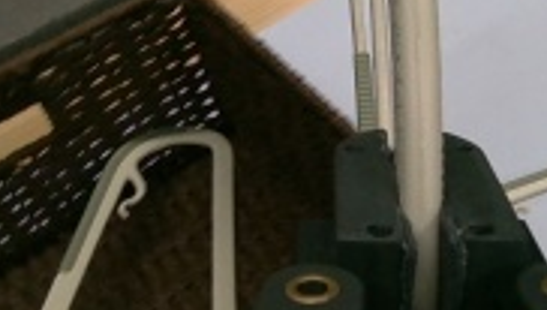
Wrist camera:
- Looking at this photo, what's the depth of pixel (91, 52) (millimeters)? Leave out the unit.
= 333
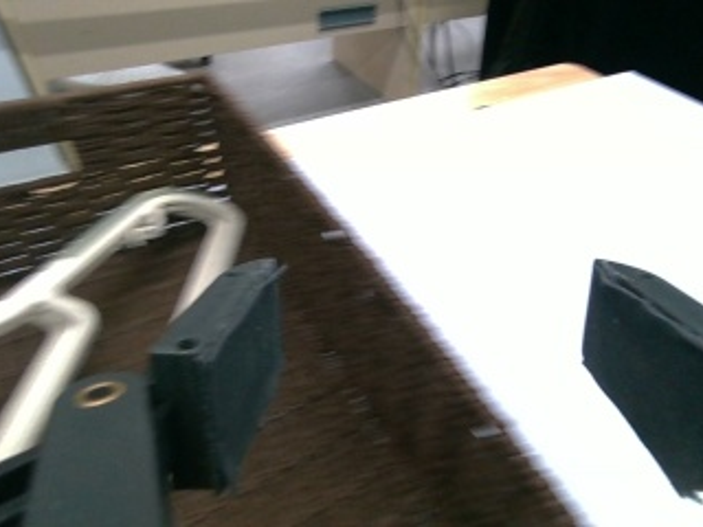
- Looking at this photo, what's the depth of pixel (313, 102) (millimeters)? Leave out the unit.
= 1871
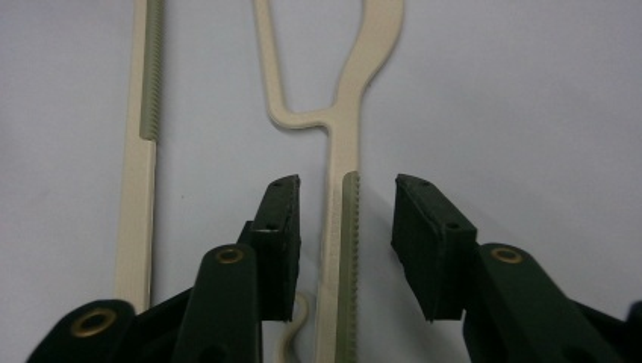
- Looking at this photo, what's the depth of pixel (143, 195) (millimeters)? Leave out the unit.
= 120
